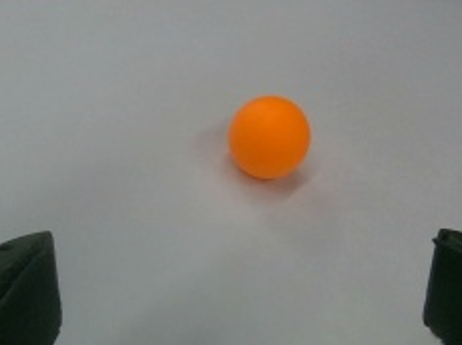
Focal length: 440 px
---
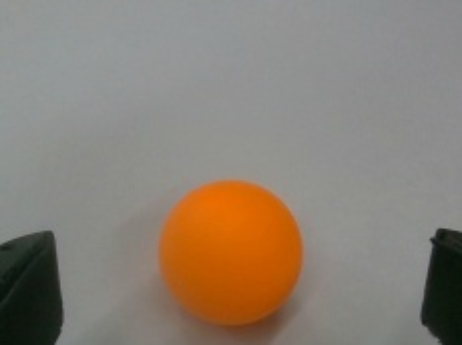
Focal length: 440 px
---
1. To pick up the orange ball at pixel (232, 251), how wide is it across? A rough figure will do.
around 37 millimetres
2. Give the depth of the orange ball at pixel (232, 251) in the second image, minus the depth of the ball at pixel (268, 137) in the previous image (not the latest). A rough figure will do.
-92 millimetres
